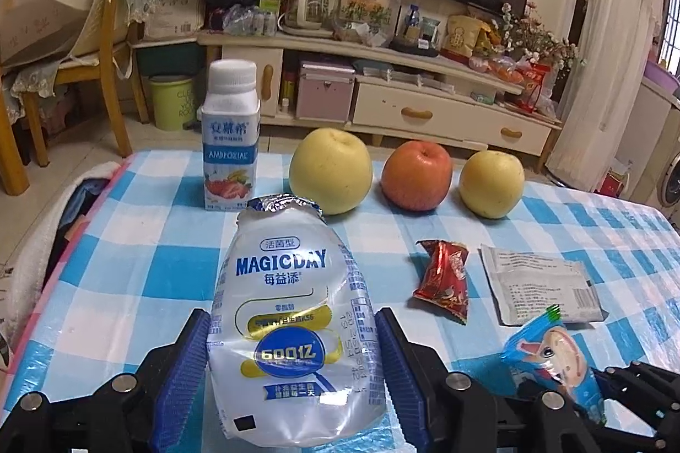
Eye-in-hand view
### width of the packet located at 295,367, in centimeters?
Approximately 5.7 centimeters.

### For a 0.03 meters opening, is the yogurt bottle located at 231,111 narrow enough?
Nope

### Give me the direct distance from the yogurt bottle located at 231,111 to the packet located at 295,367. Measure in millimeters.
About 221 millimeters.

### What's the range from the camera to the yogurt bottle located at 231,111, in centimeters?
Its depth is about 26.2 centimeters.

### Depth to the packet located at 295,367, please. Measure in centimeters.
Its depth is about 9.8 centimeters.

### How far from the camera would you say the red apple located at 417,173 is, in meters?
Roughly 0.323 meters from the viewpoint.

